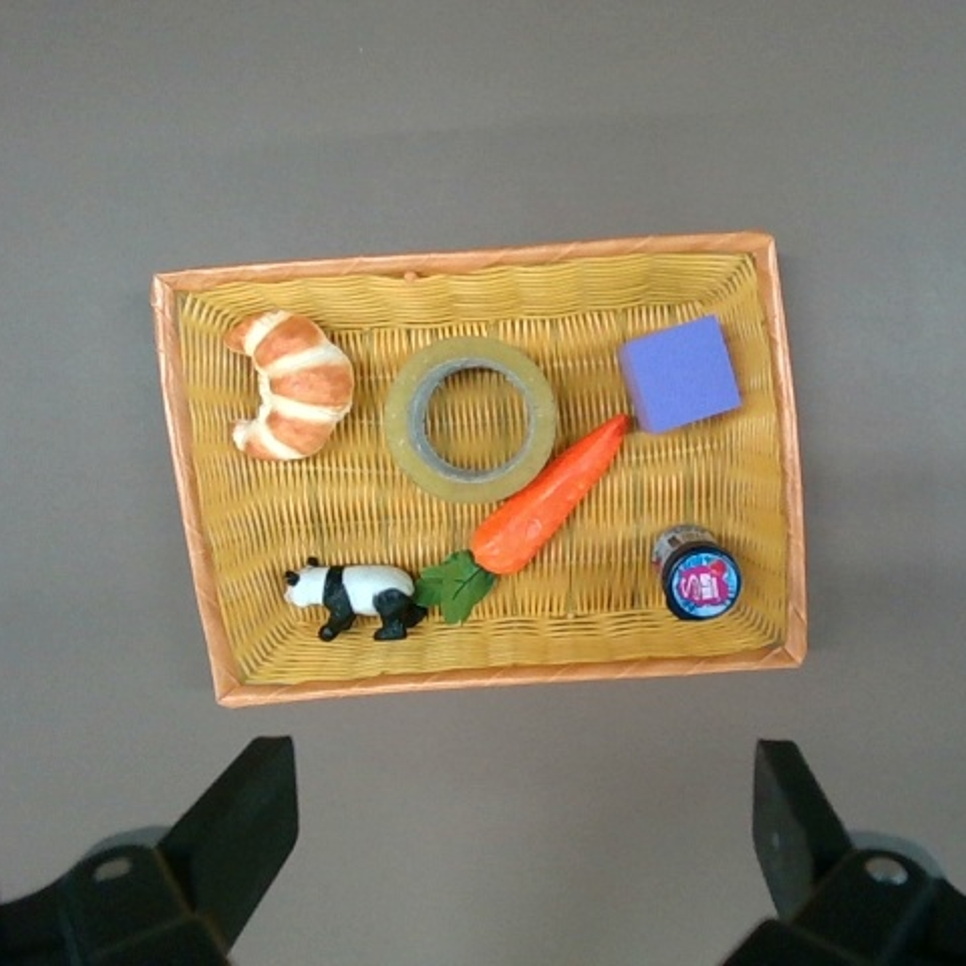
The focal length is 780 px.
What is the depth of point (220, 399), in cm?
52.8
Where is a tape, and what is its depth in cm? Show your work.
Position in the image: (449, 357)
Opposite edges: (383, 420), (556, 420)
Apparent span = 556 - 383 = 173 px
Physical span: about 11.3 cm
Distance = focal length * physical span / apparent span = 780 * 11.3 / 173 = 50.9 cm
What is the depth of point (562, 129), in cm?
54.2
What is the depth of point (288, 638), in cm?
55.6
